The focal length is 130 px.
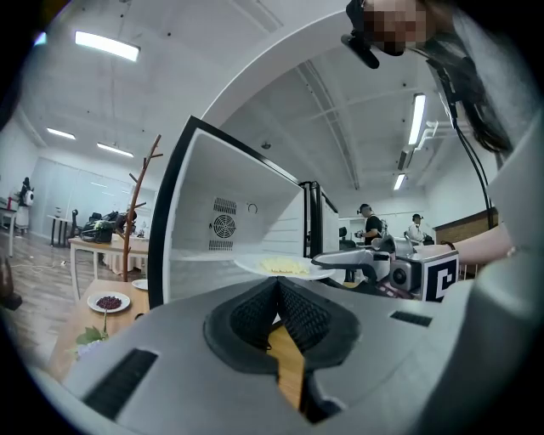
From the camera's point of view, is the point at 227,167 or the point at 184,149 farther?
the point at 227,167

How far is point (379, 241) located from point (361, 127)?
3.231 meters

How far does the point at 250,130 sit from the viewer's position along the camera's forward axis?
8.426 ft

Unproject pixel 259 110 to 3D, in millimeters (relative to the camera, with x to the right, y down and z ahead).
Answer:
(-264, -2059, 2085)

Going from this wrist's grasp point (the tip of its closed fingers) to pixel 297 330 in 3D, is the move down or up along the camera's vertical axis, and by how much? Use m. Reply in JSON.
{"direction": "down", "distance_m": 0.031}

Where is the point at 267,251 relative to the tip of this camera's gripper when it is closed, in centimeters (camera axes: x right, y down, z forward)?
(-3.2, 8.9, 39.8)

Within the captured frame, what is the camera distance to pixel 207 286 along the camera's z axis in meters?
0.360

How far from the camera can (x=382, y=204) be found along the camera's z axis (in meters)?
3.922

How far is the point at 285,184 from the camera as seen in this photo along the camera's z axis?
1.357ft

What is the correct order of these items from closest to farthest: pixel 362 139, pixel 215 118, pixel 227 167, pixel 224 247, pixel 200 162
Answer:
pixel 200 162, pixel 227 167, pixel 224 247, pixel 215 118, pixel 362 139

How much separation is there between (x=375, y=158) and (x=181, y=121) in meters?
4.979

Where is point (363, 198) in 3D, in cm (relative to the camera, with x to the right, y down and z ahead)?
(348.8, -68.6, 435.1)

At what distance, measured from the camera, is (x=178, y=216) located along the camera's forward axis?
32.7 cm

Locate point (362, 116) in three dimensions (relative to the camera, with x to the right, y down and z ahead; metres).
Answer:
(1.761, -1.964, 1.843)

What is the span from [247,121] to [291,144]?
120.9 centimetres

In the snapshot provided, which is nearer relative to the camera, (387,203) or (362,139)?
(362,139)

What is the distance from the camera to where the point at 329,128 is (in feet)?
7.627

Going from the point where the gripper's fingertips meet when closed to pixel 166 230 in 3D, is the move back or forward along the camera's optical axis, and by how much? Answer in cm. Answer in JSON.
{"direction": "forward", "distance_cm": 4.2}

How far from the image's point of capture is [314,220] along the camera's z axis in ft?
1.385

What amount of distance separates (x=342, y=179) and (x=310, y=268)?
492.4 cm

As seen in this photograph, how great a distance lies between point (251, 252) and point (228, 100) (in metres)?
1.260

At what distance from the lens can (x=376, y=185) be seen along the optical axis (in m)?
4.070

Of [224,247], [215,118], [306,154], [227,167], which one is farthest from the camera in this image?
[306,154]

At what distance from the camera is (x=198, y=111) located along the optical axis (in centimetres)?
193.2

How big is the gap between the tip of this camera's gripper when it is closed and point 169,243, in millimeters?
163

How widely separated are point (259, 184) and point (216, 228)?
0.206m

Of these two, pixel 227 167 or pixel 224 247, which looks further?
pixel 224 247
